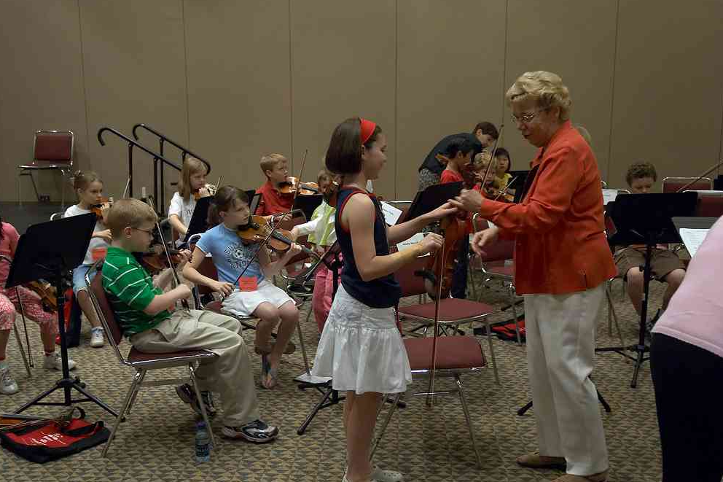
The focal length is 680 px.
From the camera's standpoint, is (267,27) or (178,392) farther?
(267,27)

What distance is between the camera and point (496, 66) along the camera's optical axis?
8.70 metres

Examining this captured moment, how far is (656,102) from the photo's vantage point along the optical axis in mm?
8736

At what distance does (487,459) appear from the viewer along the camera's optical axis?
3.04m

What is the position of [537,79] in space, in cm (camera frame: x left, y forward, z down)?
(-65, 250, -59)

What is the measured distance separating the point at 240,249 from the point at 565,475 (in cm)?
208

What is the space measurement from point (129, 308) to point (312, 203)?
7.83 ft

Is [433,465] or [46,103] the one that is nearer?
[433,465]

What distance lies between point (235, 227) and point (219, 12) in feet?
18.6

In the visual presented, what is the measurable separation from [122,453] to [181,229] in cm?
224

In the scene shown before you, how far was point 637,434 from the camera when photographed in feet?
10.7

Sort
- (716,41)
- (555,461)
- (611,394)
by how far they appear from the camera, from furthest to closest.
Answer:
(716,41) → (611,394) → (555,461)

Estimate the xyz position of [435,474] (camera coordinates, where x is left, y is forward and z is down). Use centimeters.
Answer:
(-32, 292, 101)

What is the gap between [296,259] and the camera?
4687mm

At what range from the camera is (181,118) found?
8.88 metres

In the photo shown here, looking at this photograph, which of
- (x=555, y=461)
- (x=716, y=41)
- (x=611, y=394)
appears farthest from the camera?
(x=716, y=41)

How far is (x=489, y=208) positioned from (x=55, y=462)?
2.21 metres

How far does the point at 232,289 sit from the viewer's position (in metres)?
3.38

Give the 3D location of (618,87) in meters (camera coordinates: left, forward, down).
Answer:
(-3.27, 8.69, -1.95)

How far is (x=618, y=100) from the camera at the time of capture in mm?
8727

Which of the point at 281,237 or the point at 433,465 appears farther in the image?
the point at 281,237

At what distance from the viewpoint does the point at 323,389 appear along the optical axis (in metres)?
3.81

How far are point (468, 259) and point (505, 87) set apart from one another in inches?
160
